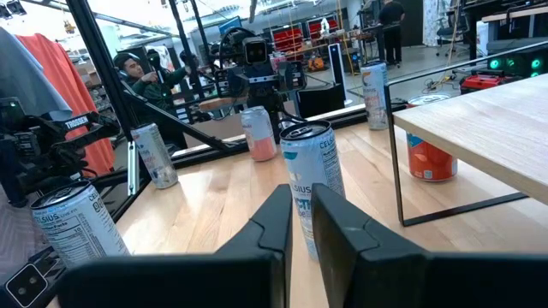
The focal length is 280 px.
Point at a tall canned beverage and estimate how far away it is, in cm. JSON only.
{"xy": [373, 71], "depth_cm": 62.1}
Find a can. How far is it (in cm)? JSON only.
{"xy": [71, 215], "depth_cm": 27.6}
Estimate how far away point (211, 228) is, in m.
0.449
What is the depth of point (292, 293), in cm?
29.2
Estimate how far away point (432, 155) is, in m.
0.394
